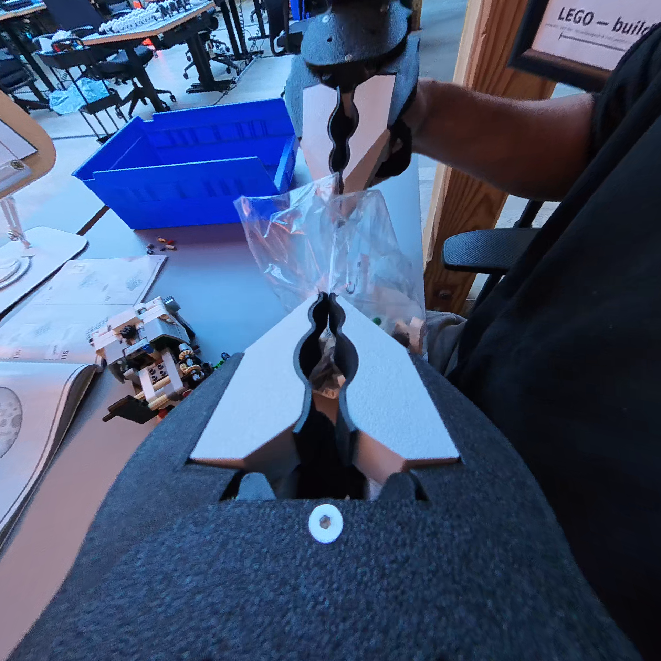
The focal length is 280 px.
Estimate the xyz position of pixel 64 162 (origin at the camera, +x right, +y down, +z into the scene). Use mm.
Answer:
(-2498, -1581, 2608)

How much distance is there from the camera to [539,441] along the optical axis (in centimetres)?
21.8

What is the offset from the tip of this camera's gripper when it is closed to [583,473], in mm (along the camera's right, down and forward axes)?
(169, 110, 33)

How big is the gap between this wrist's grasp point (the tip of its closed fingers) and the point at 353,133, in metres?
0.113

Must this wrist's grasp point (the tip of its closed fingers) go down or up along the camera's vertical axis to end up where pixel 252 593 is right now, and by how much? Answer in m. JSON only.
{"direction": "down", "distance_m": 0.054}

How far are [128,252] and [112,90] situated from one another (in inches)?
117.70

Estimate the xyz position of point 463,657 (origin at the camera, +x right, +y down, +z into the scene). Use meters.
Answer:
(0.018, 0.043, 0.037)

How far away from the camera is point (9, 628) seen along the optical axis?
20.4cm

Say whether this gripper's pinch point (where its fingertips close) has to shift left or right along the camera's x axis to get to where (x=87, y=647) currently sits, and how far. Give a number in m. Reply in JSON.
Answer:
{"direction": "left", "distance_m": 0.033}

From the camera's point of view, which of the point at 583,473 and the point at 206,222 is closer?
the point at 583,473

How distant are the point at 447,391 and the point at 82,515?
330mm

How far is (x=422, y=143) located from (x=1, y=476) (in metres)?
0.538

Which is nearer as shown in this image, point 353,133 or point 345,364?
point 345,364

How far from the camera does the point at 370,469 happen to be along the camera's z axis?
0.235ft

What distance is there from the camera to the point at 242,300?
1.194ft

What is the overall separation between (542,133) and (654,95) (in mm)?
108

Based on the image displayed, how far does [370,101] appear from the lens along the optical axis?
177 mm

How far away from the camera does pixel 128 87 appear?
3159mm

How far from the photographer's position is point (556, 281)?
23.3cm

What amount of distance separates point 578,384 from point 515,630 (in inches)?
8.56

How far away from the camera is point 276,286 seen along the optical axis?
0.166 meters

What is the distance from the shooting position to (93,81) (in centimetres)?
224.0

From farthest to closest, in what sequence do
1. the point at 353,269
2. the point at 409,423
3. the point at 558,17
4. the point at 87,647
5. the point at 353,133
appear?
the point at 558,17 > the point at 353,133 > the point at 353,269 > the point at 409,423 > the point at 87,647

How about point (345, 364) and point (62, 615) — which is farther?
point (345, 364)

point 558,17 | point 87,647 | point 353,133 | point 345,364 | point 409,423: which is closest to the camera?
point 87,647

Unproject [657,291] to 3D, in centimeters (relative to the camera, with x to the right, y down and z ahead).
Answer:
(18.9, -2.2, 16.0)

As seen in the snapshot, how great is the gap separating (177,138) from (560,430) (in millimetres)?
718
